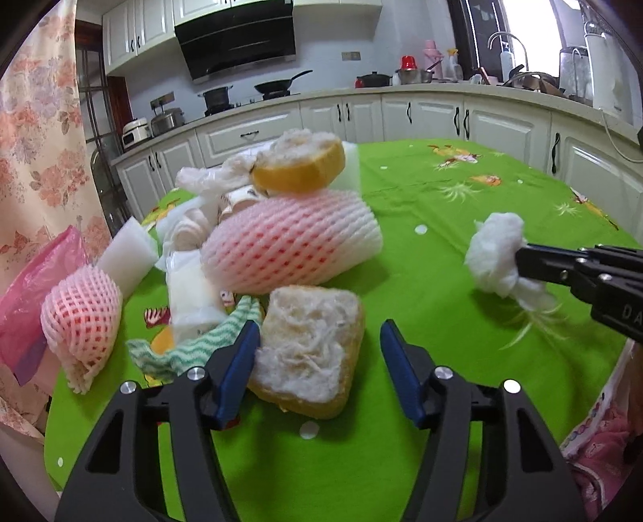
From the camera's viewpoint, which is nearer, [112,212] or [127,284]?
[127,284]

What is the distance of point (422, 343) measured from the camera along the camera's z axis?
12.8 cm

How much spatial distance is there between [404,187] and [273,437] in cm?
29.5

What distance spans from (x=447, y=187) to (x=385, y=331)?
0.257 meters

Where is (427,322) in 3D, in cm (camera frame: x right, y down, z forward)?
(6.6, 3.5, 13.9)

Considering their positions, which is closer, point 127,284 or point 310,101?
point 127,284

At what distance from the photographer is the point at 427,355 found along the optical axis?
8.5 cm

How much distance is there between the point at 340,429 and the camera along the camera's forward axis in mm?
99

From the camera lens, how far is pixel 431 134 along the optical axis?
1.051m

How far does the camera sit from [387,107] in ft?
4.647

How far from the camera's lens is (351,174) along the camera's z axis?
0.235 metres

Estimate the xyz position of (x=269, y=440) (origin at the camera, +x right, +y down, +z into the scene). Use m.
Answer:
(-0.025, 0.086, 0.098)

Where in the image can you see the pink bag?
(28,289)

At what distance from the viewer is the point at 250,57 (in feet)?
4.742

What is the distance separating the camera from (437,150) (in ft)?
1.470

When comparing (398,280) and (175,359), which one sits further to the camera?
(398,280)

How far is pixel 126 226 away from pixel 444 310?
31.6 cm

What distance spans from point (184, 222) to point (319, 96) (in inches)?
63.36
